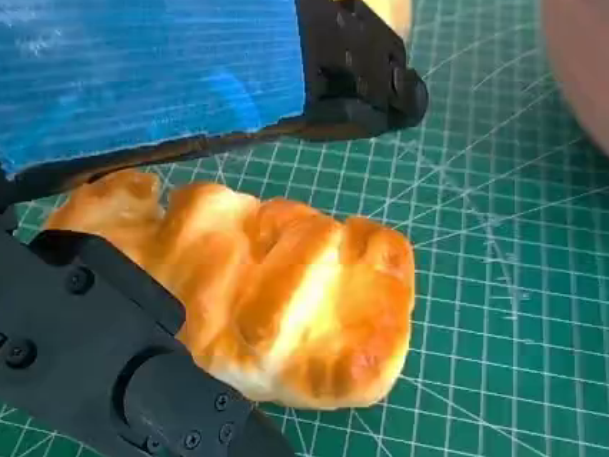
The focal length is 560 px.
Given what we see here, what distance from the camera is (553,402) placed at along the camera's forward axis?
168mm

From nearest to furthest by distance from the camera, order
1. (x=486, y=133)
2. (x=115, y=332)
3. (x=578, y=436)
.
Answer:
(x=115, y=332) → (x=578, y=436) → (x=486, y=133)

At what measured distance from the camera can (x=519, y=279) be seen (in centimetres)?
19.1

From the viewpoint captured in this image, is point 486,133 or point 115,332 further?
point 486,133

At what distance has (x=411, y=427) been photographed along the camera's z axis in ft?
0.541

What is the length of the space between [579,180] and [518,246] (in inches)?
1.64

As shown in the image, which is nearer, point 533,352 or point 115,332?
point 115,332

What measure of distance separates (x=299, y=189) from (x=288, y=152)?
0.065ft

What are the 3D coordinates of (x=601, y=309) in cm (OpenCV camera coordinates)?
(9.8, 2.7, 18.4)

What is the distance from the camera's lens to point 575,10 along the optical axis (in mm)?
158

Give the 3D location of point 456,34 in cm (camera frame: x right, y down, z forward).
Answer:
(7.2, -9.2, 26.4)

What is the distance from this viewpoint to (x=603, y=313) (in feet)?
0.600

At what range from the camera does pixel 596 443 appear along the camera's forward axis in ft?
0.526

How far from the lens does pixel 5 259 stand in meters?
0.071

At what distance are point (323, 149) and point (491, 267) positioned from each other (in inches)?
3.14

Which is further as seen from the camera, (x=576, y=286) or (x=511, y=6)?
(x=511, y=6)

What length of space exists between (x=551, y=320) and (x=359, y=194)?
0.080 metres

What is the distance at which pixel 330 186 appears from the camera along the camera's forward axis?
21.6 cm

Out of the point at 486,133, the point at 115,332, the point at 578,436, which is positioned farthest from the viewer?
the point at 486,133

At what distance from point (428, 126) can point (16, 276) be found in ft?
0.620

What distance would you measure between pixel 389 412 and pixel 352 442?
14mm

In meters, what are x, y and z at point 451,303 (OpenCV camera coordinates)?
(0.049, 0.025, 0.187)

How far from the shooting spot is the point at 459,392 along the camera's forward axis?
171 mm
